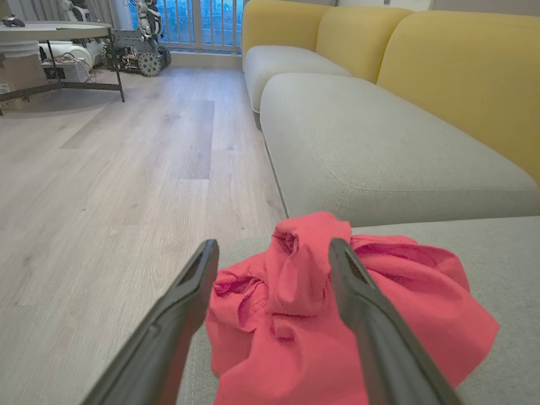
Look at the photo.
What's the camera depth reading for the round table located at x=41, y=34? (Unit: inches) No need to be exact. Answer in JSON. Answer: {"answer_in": 58}
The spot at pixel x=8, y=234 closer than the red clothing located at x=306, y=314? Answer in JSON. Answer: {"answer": false}
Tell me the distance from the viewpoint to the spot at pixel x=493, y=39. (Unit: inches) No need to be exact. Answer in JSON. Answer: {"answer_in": 32}
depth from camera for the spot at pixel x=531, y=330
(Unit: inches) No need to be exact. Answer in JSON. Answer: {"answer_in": 12}
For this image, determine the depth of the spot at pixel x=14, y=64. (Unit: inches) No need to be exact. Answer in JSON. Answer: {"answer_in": 65}
